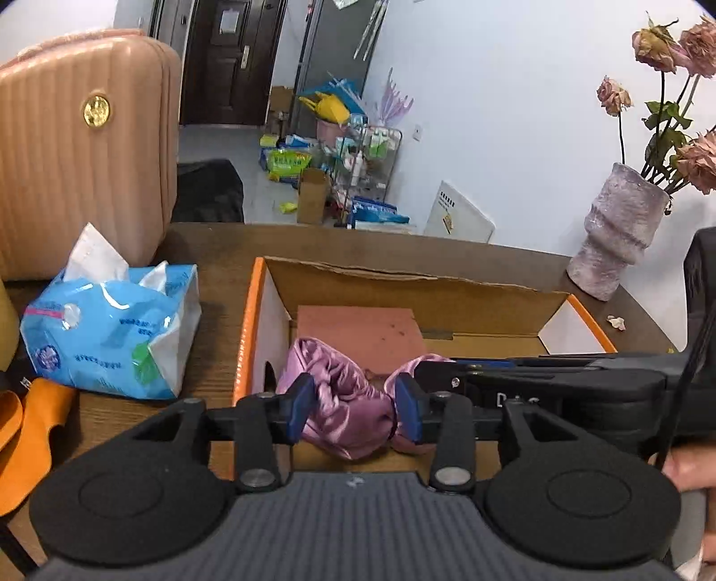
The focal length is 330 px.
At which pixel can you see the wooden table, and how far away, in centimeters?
(215, 250), 35.8 centimeters

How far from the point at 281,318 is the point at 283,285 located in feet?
0.09

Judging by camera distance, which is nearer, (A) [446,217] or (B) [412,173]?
(A) [446,217]

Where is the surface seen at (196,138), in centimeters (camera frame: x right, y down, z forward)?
(-183.1, -180.6, 315.7)

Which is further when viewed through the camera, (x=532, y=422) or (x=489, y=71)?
(x=489, y=71)

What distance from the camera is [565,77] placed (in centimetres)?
69.5

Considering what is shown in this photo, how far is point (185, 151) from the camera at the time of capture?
277.8 centimetres

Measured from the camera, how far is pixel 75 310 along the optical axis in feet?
0.55

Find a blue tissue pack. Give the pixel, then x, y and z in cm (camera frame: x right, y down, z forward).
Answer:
[112,331], at (-16.0, 2.2, 17.5)

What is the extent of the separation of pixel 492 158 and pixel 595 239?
29.38 inches

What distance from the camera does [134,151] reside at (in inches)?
8.07

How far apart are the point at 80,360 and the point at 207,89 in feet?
14.89

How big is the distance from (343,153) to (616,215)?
72.08 inches

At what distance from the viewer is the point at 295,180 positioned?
2.40 meters

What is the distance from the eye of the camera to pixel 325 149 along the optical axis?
2286 millimetres

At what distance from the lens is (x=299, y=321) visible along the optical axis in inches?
10.04

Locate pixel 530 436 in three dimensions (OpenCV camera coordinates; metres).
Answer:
(0.044, 0.035, 0.071)

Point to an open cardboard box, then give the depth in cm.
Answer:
[403,277], 27.9 cm

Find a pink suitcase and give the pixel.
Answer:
(81,148)

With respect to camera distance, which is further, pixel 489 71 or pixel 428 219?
pixel 428 219

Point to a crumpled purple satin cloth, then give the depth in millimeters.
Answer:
(349, 416), 165 millimeters

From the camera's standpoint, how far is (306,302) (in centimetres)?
27.5
